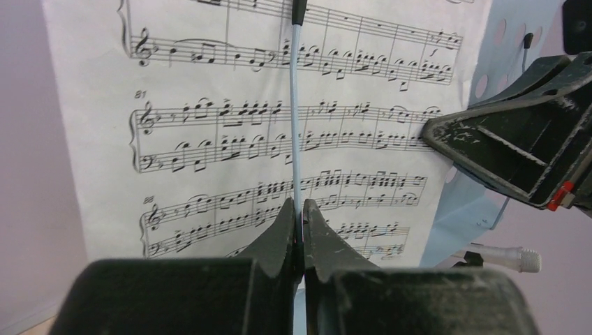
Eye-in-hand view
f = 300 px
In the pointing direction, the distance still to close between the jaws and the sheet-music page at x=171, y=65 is 17 mm.
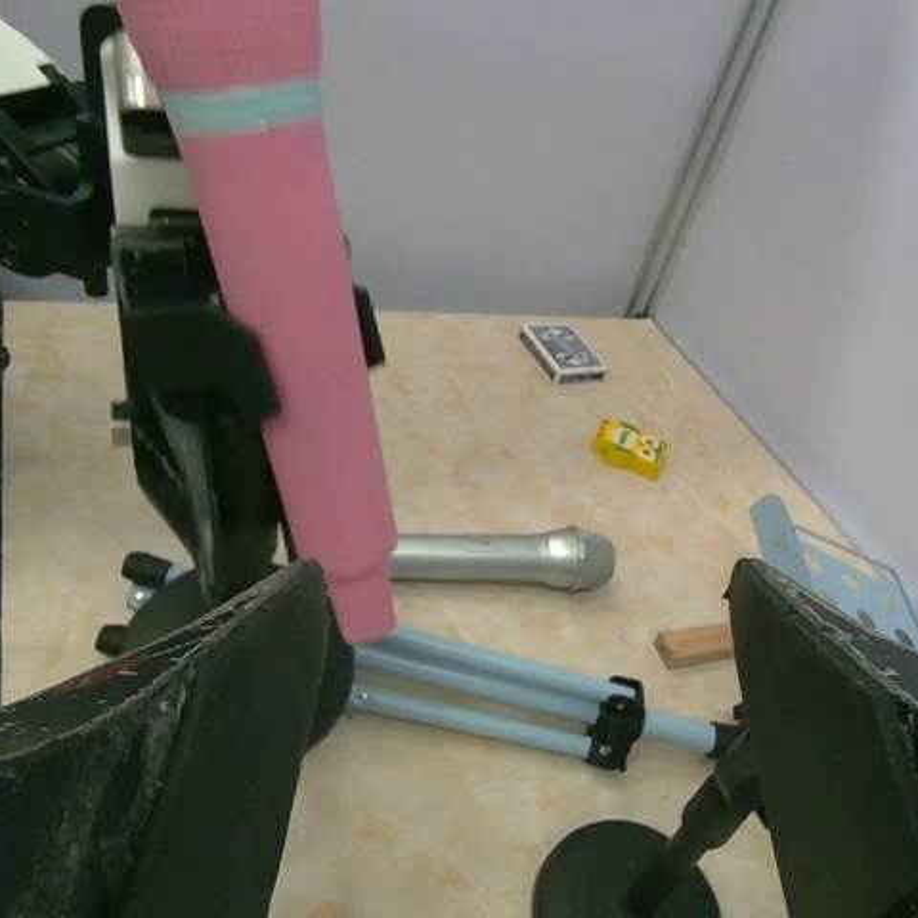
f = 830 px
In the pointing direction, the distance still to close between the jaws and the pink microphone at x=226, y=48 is 104 mm.
